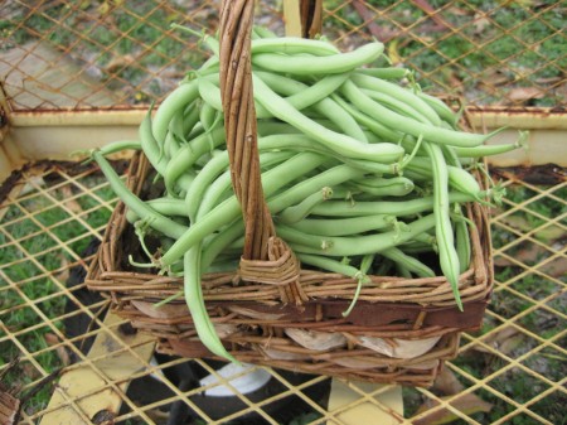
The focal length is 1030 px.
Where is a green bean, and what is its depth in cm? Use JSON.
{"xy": [386, 206], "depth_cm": 71.4}
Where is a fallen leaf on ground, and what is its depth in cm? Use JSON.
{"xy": [447, 415], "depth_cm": 89.5}
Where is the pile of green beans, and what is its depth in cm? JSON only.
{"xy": [315, 169], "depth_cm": 73.1}
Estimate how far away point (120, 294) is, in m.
0.740
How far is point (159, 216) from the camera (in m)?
0.743
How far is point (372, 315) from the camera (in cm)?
71.4
